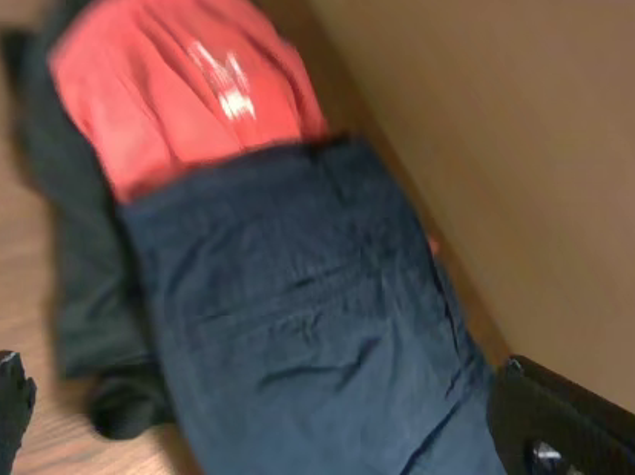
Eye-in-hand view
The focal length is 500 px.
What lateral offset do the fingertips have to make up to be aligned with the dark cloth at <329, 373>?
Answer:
0.046 m right.
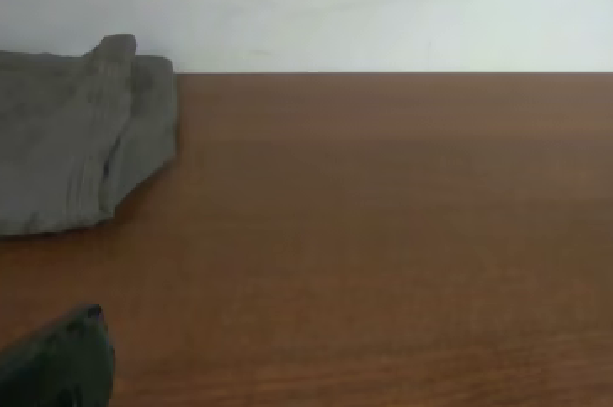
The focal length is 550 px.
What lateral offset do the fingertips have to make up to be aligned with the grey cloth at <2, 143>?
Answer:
0.290 m left.
